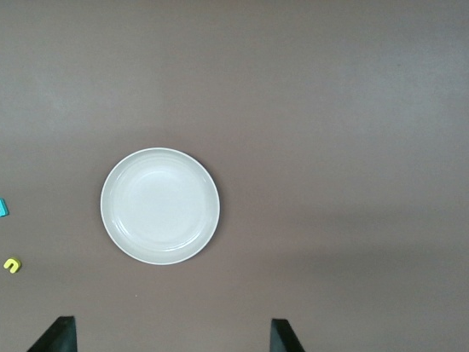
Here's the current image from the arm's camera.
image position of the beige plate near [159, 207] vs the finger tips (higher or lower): Higher.
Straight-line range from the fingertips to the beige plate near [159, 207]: 410 mm.
